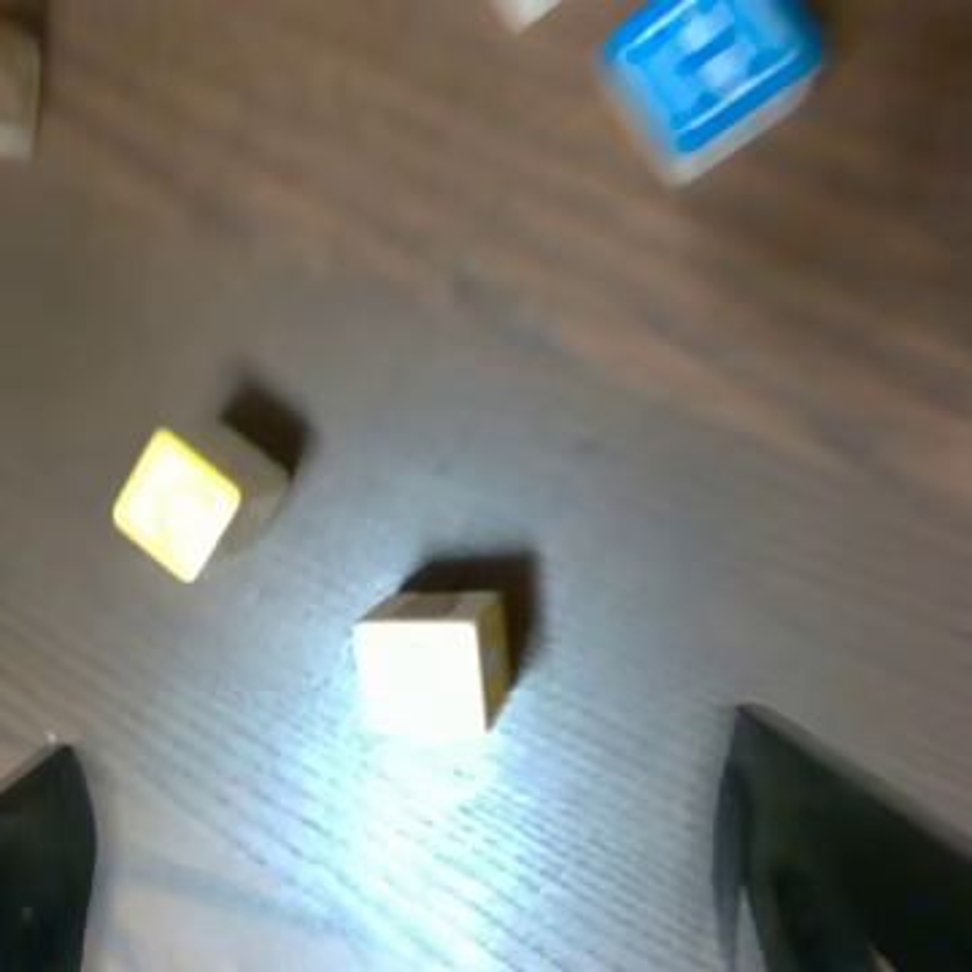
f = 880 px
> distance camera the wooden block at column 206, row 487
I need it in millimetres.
Close to 225 millimetres.
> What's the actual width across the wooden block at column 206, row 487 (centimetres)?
3.5 centimetres wide.
